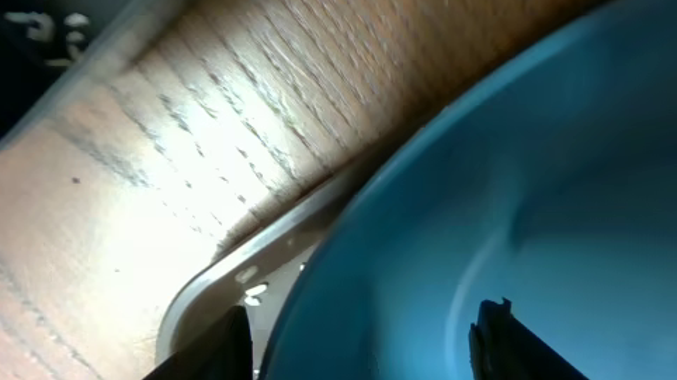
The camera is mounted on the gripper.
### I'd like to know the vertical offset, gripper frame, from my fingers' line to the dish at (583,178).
24 millimeters up.

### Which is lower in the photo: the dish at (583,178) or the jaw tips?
The jaw tips.

